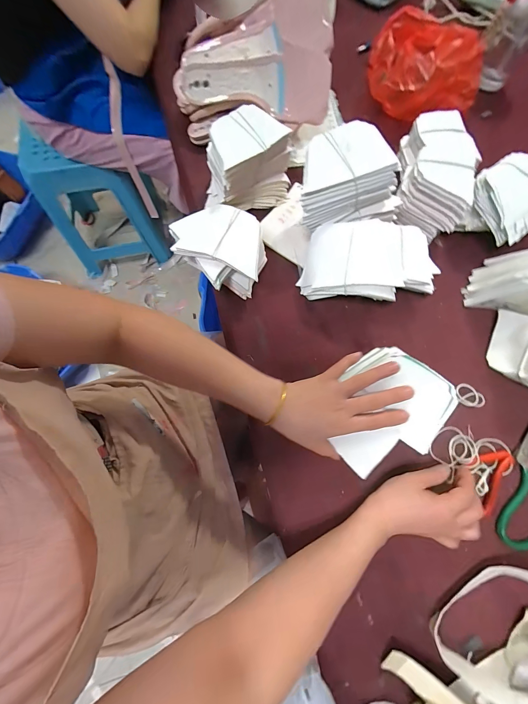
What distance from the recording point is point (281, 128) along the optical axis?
0.503 metres

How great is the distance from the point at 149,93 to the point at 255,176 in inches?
17.28

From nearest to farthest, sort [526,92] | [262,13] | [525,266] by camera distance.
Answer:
[525,266]
[262,13]
[526,92]

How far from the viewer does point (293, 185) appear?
526 mm

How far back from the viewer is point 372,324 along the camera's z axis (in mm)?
470

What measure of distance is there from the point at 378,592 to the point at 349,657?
7.5 cm

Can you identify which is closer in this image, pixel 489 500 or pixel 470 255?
pixel 489 500

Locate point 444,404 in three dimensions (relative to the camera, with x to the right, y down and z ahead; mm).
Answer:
(212, 62, 339)

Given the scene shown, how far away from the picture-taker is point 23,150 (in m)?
0.852

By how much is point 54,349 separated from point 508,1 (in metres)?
0.995

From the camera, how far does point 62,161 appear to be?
83.1 cm

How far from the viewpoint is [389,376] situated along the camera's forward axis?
1.144 ft

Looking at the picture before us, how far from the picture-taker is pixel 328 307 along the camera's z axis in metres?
0.472

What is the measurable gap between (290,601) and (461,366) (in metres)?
0.391

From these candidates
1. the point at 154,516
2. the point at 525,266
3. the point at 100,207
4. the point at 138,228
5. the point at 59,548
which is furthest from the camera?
the point at 100,207

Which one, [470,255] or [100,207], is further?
[100,207]

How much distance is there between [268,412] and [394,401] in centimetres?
15.2

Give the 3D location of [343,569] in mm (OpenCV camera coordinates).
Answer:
(81, 222, 294)

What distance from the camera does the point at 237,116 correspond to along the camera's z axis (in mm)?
440

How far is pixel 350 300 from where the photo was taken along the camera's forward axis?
18.70 inches

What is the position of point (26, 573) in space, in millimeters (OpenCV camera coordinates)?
(-145, 135, 176)

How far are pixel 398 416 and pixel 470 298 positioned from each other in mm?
266

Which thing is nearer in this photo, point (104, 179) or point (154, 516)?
point (154, 516)
